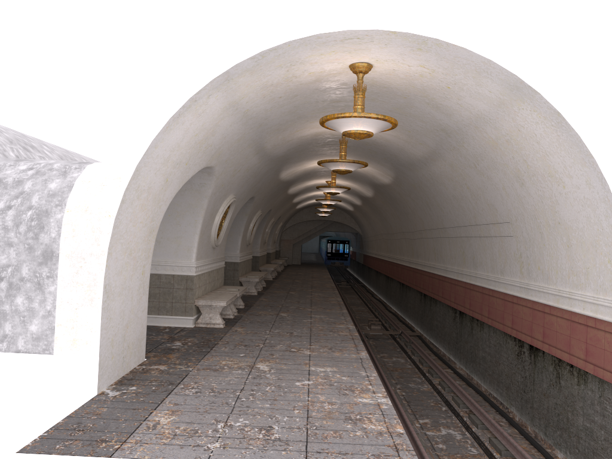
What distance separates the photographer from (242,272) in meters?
16.9

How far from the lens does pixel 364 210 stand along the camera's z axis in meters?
25.9

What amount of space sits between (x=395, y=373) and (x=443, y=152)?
5.11 meters

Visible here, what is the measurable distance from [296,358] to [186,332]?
2.59m

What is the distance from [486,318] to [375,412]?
5497 millimetres

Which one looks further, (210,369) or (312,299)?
(312,299)

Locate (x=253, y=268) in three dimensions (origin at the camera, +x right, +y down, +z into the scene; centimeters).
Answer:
(-219, 160, 2197)

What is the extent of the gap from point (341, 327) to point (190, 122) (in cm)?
585

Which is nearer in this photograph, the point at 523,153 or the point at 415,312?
the point at 523,153

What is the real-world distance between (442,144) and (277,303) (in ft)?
22.0

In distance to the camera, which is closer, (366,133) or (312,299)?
(366,133)

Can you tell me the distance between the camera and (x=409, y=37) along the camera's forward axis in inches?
228

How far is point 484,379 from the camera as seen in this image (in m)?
10.4

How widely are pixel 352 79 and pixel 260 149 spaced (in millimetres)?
3321

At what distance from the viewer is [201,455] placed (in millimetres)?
4178

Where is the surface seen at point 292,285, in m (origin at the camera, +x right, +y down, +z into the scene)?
(-0.51, 2.10, 19.96)

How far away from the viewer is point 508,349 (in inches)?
364

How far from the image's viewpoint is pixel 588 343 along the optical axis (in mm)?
6409

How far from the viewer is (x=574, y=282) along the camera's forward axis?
6.79m

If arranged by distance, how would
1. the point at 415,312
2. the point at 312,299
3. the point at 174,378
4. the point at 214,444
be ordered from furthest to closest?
the point at 415,312 → the point at 312,299 → the point at 174,378 → the point at 214,444

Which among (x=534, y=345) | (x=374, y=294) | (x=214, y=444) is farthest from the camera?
(x=374, y=294)

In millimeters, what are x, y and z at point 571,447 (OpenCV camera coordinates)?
(3462, 2847, 6907)

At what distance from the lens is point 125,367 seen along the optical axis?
6.44 m
